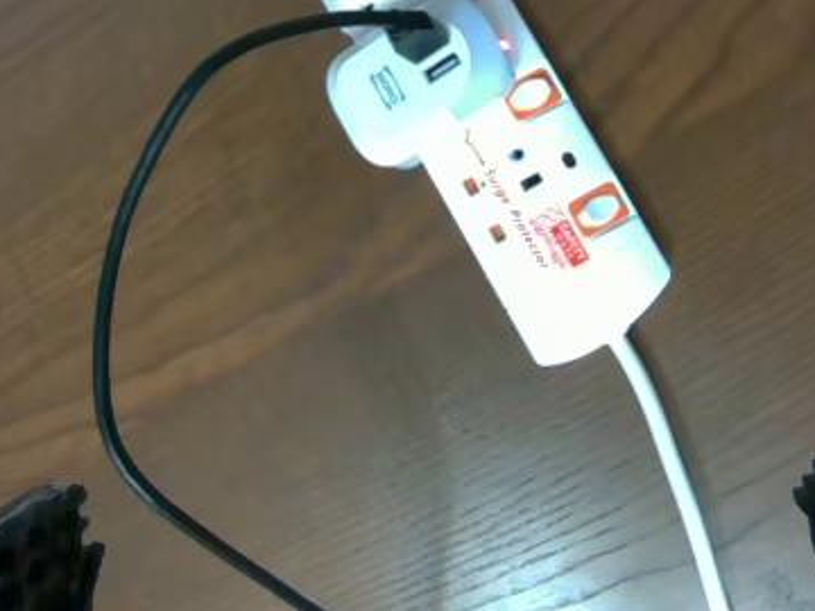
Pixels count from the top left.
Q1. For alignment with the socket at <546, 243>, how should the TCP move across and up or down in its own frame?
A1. Right: 49 mm, down: 47 mm.

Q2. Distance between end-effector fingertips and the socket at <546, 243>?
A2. About 213 mm.

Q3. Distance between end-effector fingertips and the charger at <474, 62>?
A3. About 205 mm.

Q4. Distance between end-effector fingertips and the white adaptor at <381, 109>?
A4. About 204 mm.

